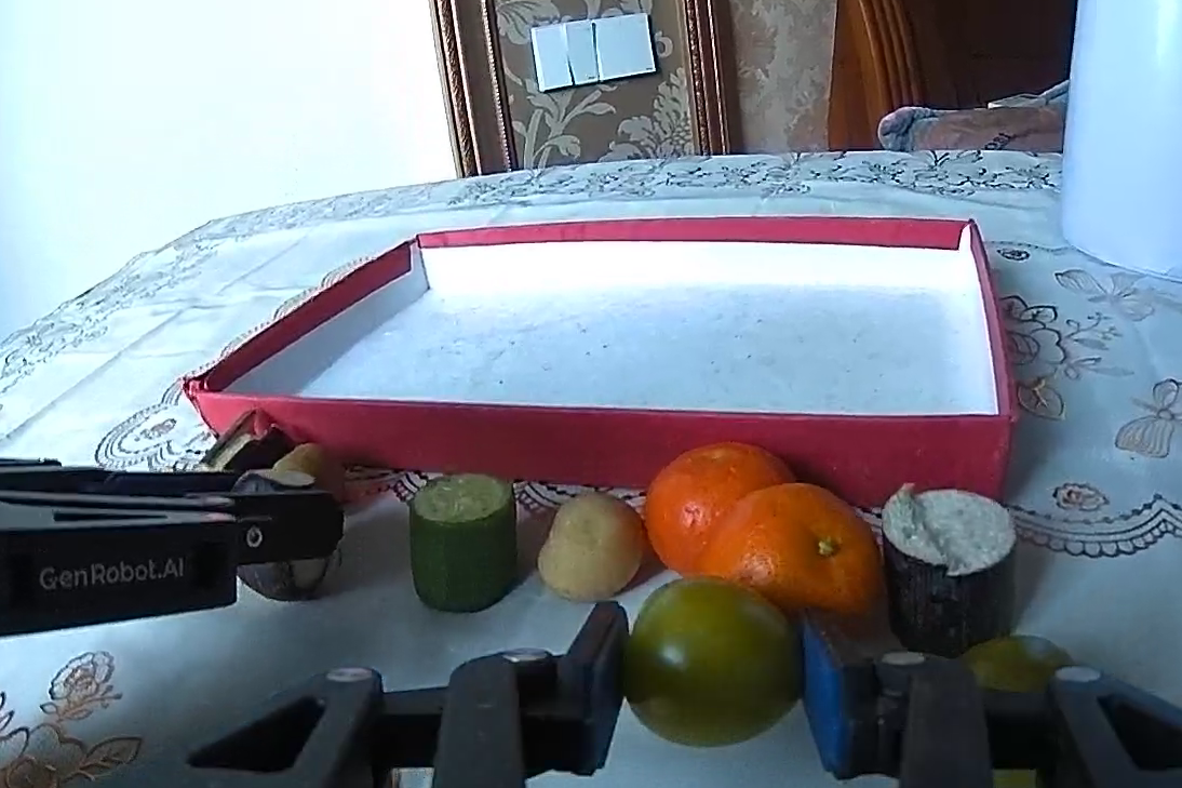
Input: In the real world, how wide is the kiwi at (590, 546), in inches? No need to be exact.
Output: roughly 1in
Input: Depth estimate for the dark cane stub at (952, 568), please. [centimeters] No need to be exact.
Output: roughly 18cm
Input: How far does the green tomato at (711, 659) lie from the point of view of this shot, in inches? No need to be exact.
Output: roughly 5in
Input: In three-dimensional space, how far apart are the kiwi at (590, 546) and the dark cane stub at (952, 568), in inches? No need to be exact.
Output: roughly 4in
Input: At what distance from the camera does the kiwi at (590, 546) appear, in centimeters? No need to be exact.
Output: roughly 21cm
